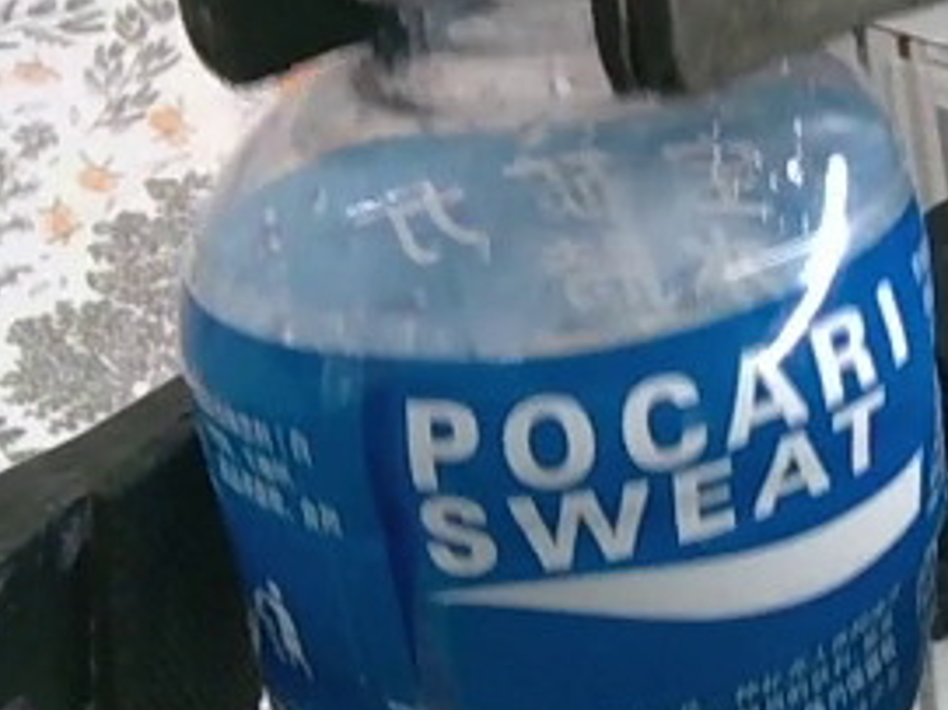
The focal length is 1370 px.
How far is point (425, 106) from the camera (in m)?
0.097
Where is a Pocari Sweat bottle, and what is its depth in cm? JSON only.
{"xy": [564, 361], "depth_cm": 8.6}
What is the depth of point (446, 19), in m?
0.095
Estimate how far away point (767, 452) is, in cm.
8.9
